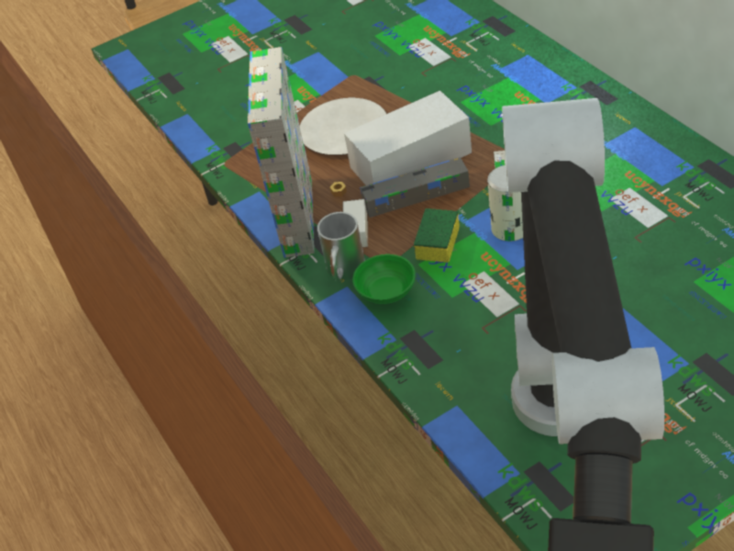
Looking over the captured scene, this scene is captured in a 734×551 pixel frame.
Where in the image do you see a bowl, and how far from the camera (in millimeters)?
[383, 278], 1833 millimeters

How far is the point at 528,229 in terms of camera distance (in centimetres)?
135.0

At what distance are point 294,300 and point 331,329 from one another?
1.028m

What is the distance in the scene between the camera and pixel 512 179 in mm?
1260

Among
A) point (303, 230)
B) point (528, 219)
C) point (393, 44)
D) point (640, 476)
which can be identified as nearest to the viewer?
point (528, 219)

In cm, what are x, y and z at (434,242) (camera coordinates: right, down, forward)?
(11.4, -5.5, 182.5)

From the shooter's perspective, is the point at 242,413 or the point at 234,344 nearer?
the point at 242,413

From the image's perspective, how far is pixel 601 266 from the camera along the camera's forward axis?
1.212 meters

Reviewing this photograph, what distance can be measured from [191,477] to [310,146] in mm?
795

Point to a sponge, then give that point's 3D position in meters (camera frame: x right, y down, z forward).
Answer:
(437,235), at (0.119, -0.068, 1.837)

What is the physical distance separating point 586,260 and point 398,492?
1.272 meters

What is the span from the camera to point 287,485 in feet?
3.850

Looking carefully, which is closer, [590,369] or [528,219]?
[590,369]

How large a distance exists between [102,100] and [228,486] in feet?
7.068

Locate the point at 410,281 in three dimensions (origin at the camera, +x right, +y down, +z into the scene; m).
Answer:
(0.073, 0.010, 1.801)

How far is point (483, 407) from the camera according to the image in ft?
5.325

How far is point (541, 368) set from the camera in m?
1.485

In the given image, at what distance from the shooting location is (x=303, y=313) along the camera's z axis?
2.782 meters

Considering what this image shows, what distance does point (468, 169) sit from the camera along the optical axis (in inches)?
78.92
